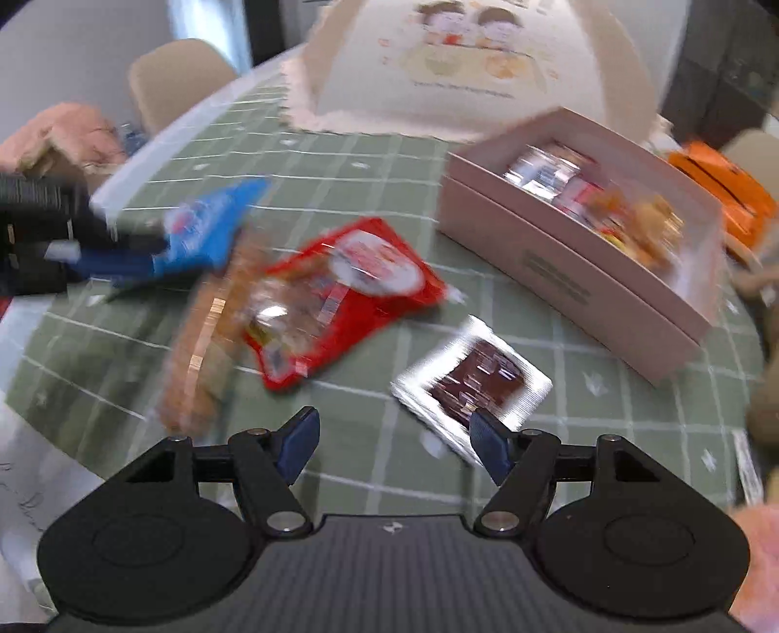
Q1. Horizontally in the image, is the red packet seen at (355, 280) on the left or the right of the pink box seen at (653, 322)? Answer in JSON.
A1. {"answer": "left"}

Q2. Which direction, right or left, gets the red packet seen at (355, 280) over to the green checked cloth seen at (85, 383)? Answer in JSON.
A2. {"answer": "left"}

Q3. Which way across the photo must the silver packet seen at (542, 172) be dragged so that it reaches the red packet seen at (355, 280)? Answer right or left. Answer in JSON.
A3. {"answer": "left"}

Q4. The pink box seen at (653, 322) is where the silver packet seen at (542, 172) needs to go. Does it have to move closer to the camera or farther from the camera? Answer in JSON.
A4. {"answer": "closer"}

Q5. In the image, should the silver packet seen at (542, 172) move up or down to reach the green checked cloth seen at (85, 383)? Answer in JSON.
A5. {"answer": "down"}

